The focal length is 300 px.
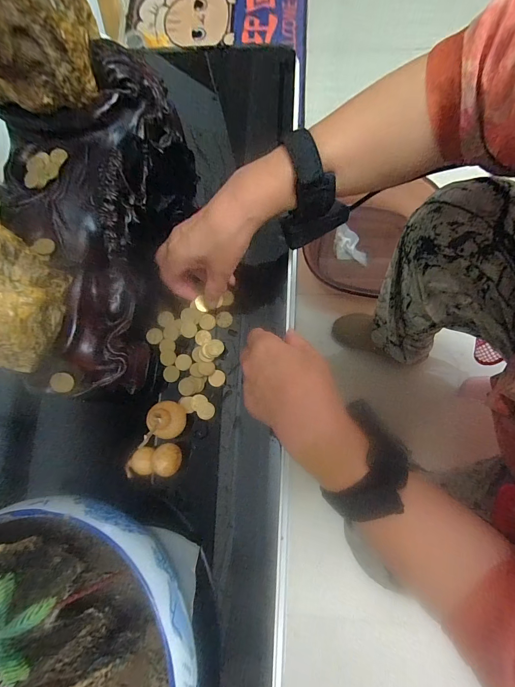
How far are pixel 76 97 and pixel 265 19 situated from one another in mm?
691

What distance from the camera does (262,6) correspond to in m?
0.829

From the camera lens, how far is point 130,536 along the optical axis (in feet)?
0.889

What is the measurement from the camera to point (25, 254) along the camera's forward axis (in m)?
0.299

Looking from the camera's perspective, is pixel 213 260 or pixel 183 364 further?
pixel 183 364

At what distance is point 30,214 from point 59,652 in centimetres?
40.7

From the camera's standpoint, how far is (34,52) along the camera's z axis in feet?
1.086

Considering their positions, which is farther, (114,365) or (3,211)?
(3,211)

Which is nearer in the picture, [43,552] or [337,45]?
[43,552]

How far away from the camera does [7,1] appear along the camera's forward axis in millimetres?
307

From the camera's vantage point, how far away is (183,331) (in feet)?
1.233

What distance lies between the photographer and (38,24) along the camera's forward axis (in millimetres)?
320

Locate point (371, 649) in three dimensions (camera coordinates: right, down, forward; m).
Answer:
(0.402, 1.083, 0.855)

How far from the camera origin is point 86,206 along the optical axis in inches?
14.80

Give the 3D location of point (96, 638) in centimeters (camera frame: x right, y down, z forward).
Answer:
(-13.1, 24.5, 22.3)

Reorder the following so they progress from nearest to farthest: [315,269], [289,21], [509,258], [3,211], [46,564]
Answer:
1. [46,564]
2. [509,258]
3. [3,211]
4. [315,269]
5. [289,21]

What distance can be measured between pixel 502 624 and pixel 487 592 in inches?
0.67

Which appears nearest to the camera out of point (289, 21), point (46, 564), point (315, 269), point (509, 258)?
point (46, 564)

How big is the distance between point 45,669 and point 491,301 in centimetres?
52.9

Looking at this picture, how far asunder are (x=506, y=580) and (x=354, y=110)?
14.56 inches

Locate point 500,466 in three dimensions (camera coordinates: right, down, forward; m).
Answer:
(0.293, 0.151, 0.308)

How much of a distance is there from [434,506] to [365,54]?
1.310 metres

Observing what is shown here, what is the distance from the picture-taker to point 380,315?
0.606 meters
